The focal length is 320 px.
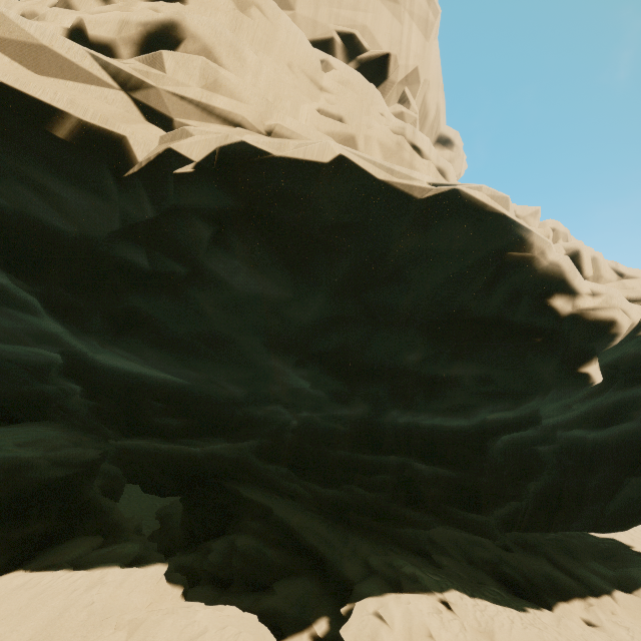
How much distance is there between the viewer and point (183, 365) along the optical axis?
7.42m

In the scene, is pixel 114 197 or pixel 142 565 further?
pixel 142 565

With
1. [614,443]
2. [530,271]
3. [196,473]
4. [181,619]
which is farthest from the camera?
[196,473]

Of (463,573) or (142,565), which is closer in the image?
(142,565)

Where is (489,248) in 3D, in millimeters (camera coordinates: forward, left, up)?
(5352, -2818, 1196)

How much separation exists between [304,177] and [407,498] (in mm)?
10302

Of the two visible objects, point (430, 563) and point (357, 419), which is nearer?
point (357, 419)

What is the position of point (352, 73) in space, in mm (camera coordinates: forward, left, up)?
(10453, -1029, 8052)

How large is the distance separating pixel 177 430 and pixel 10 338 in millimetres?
4824

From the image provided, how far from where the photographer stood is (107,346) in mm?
6633

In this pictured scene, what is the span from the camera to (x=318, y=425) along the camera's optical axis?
9.81 meters

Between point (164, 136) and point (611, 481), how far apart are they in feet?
55.1

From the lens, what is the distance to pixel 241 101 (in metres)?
5.63

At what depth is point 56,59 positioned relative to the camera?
4.37 m

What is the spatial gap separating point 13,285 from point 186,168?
4.89 m

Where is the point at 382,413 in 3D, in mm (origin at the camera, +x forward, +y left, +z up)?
(8125, -1562, -2349)

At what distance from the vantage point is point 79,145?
4422mm

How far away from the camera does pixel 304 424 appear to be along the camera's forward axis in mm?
10023

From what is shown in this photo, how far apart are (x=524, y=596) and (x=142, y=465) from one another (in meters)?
14.8

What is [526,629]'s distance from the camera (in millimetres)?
7270

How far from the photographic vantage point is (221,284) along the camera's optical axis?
5.61 meters

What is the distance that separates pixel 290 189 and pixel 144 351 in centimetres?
479

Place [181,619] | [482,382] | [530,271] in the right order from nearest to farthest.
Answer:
[181,619], [530,271], [482,382]
